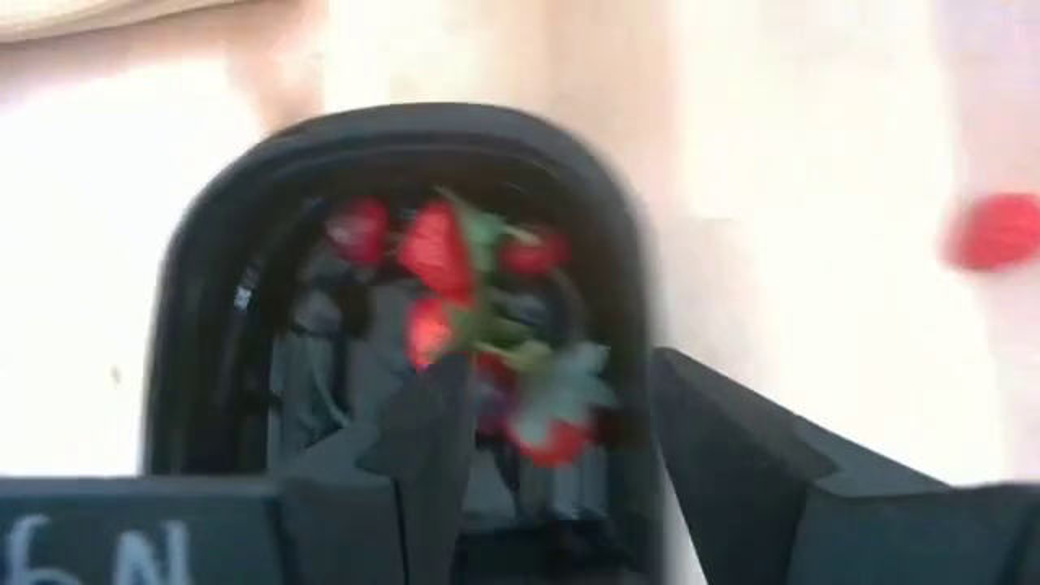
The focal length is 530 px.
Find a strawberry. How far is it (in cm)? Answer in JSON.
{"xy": [995, 242], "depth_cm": 17.4}
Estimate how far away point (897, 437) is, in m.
0.18
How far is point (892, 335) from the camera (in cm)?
18.5
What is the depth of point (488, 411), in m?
0.18
